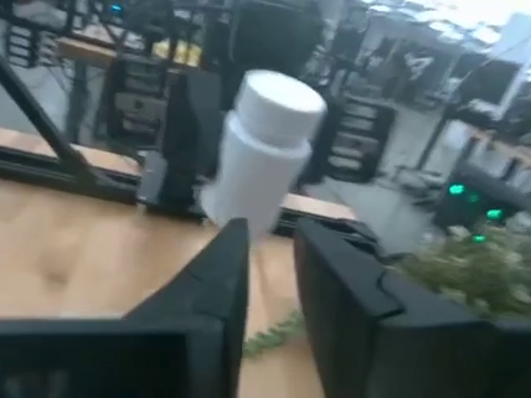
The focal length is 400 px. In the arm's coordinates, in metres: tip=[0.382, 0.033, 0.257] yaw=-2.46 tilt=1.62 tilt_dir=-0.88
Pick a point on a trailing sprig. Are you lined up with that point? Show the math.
Trailing sprig: pixel (267, 340)
Where the gripper would land if it went straight down: below the image
Offset right in the image ≈ 0.094 m
Offset up in the image ≈ 0.271 m
Image right, in the arm's axes = (cos(yaw), sin(yaw)) = (cos(-2.46), sin(-2.46)) = (-0.777, -0.630)
Image up, in the arm's axes = (-sin(yaw), cos(yaw)) = (0.630, -0.777)
Move = offset right * image right + offset up * image up = 0.094 * (-0.777, -0.630) + 0.271 * (0.630, -0.777) = (0.098, -0.270) m
Goal = tip + move = (0.382, 0.033) + (0.098, -0.270) = (0.480, -0.237) m
Distance to move = sqrt(0.098^2 + (-0.270)^2) = 0.287 m
Lined up (within 0.02 m)? 0.287 >= 0.02, so no
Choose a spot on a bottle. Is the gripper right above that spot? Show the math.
Bottle: pixel (272, 120)
Where the gripper would land if it went straight down: below the image
Offset right in the image ≈ -0.004 m
Offset up in the image ≈ 0.060 m
Image right, in the arm's axes = (cos(yaw), sin(yaw)) = (cos(-2.46), sin(-2.46)) = (-0.777, -0.630)
Image up, in the arm's axes = (-sin(yaw), cos(yaw)) = (0.630, -0.777)
Move = offset right * image right + offset up * image up = -0.004 * (-0.777, -0.630) + 0.060 * (0.630, -0.777) = (0.041, -0.044) m
Goal = tip + move = (0.382, 0.033) + (0.041, -0.044) = (0.423, -0.011) m
Distance to move = sqrt(0.041^2 + (-0.044)^2) = 0.060 m
Lined up (within 0.02 m)? 0.060 >= 0.02, so no
